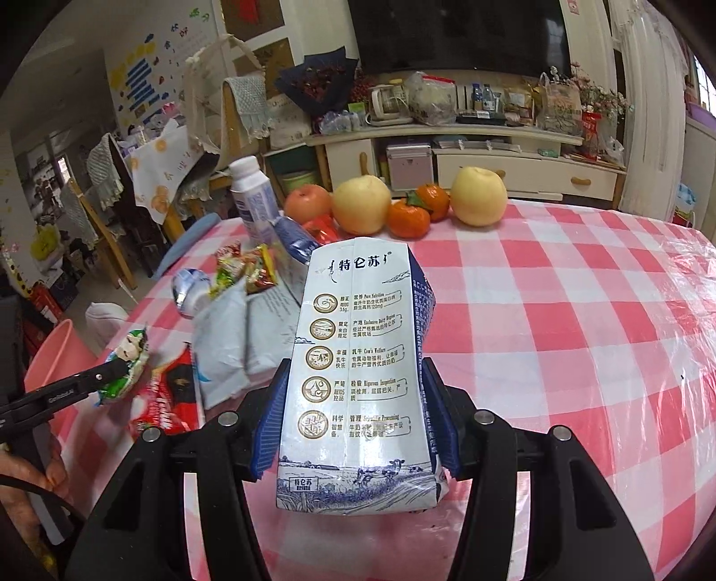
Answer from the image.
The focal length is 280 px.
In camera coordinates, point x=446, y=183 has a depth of 1244 mm.
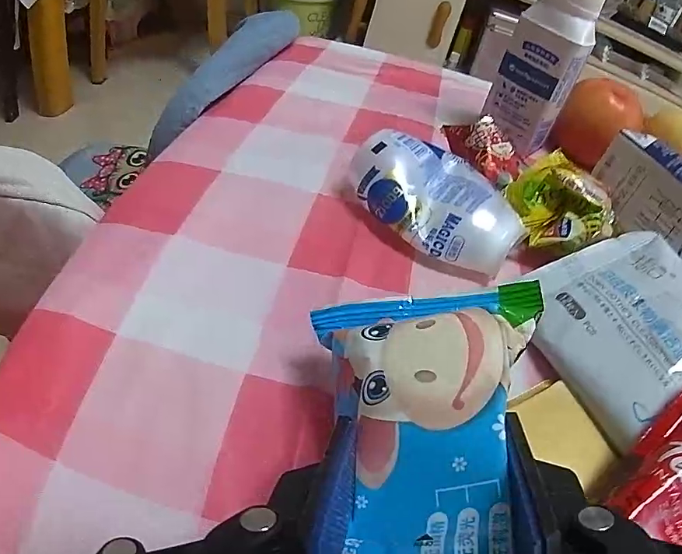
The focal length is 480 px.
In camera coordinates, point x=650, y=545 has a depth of 58 mm.
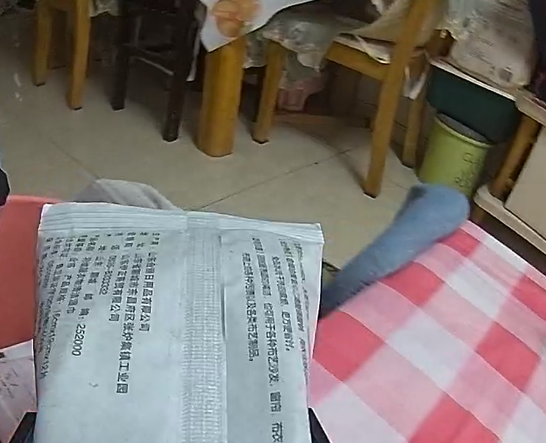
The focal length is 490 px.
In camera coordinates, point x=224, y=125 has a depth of 1443 mm.
